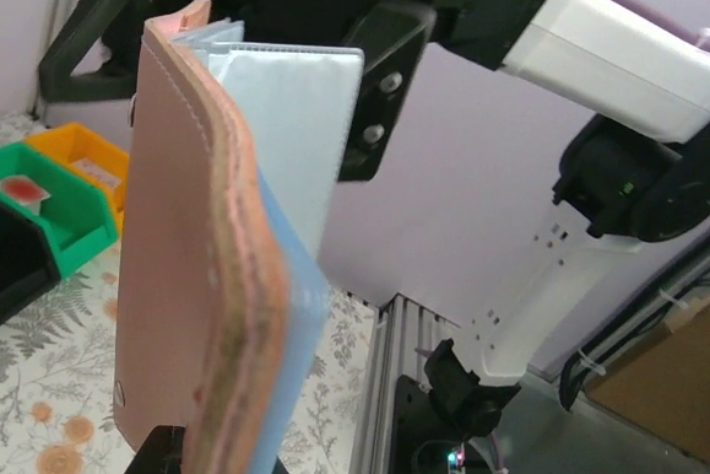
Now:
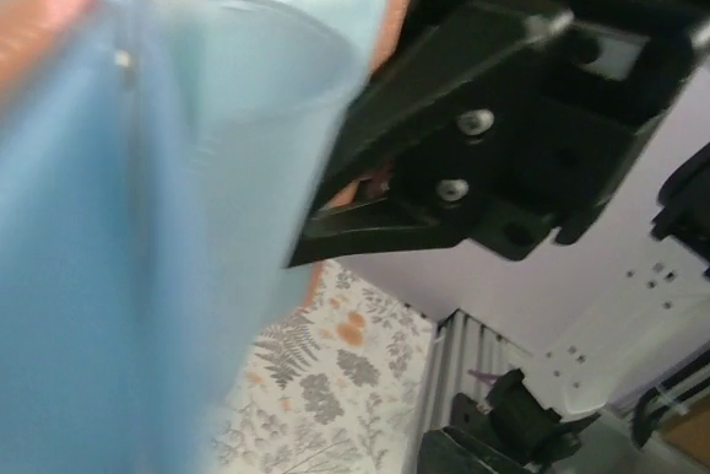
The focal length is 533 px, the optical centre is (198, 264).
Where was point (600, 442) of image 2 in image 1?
[533, 408]
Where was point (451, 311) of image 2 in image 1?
[392, 295]
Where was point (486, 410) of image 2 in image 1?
[427, 389]
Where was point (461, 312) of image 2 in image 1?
[401, 296]
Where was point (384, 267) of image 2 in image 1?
[328, 255]
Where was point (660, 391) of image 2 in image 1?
[582, 354]
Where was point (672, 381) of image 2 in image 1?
[592, 344]
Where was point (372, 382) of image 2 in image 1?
[318, 373]
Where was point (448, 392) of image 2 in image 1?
[391, 377]
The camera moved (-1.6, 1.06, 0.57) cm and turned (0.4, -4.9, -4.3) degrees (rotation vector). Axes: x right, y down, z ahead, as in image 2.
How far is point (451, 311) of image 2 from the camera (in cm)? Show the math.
Same point in image 1: (392, 295)
Lens distortion: small
With the camera's turn undone = (392, 295) rotated by (-0.4, 4.9, 4.3) degrees = (442, 317)
Shift in x = 442 - 451 = -9 px, too small to triangulate
Estimated depth ≈ 87.9 cm
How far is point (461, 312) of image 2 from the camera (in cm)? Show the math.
Same point in image 1: (401, 296)
Lens distortion: small
With the camera's turn undone = (401, 296) rotated by (-0.4, 4.9, 4.3) degrees = (452, 318)
Shift in x = 452 - 461 = -9 px, too small to triangulate
Estimated depth ≈ 87.3 cm
